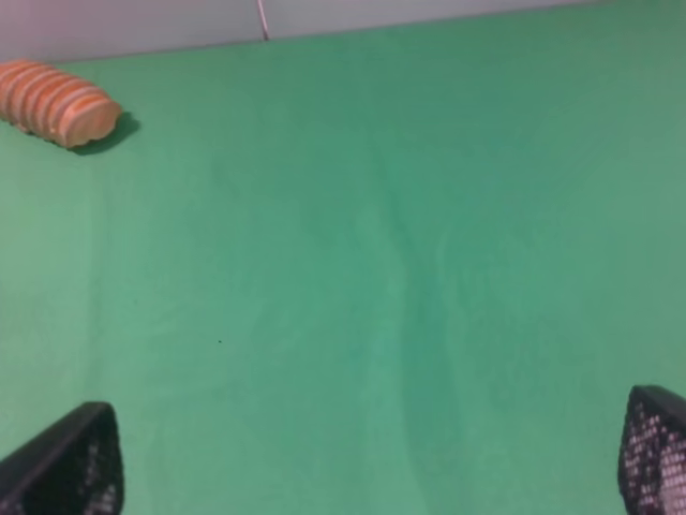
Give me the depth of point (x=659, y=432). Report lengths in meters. Roughly 0.103 m.
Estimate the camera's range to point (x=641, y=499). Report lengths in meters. Roughly 0.109 m.
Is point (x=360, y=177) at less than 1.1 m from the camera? Yes.
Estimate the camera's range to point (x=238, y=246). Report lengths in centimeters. Roughly 45.6 cm.
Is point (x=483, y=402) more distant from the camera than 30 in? No.
